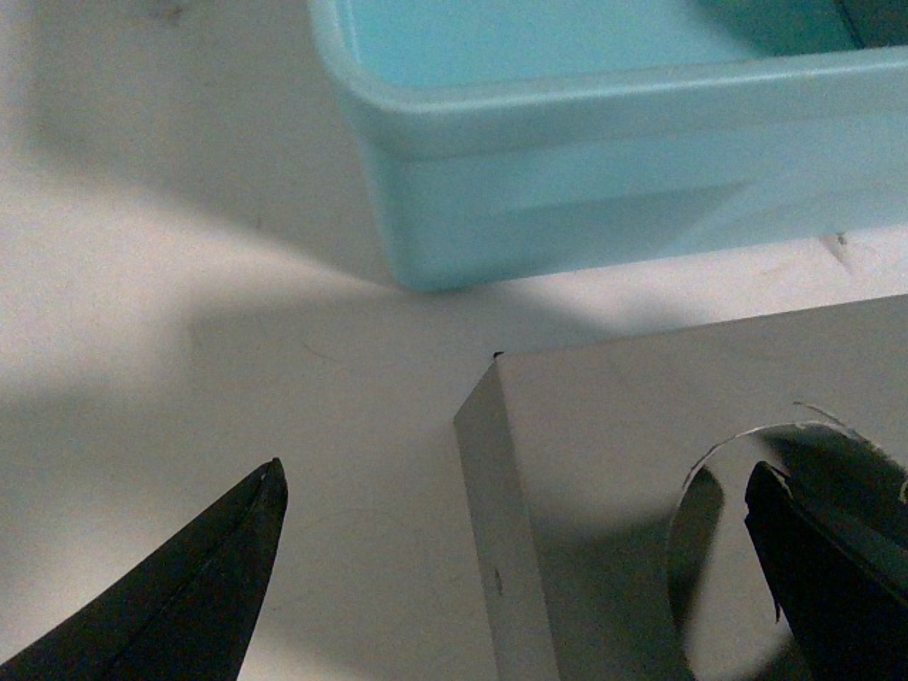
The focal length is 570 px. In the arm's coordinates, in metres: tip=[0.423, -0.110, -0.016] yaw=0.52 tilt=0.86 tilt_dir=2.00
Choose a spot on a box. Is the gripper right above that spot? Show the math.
Box: at (582, 440)
Spot straight below the gripper: (503, 468)
Gap right in the picture ≈ 0.010 m
Gap up in the picture ≈ 0.003 m
Picture right, in the arm's axes = (cos(yaw), sin(yaw)) = (cos(0.52), sin(0.52)) = (0.868, 0.497)
Picture up, in the arm's axes = (-sin(yaw), cos(yaw)) = (-0.497, 0.868)
Move = gap right × picture right + gap up × picture up = 0.010 × (0.868, 0.497) + 0.003 × (-0.497, 0.868) = (0.007, 0.008) m
Target = tip + move = (0.423, -0.110) + (0.007, 0.008) = (0.430, -0.102) m
Length of the move = √(0.007² + 0.008²) = 0.011 m
Lined up (within 0.02 m)? 0.011 < 0.02, so yes
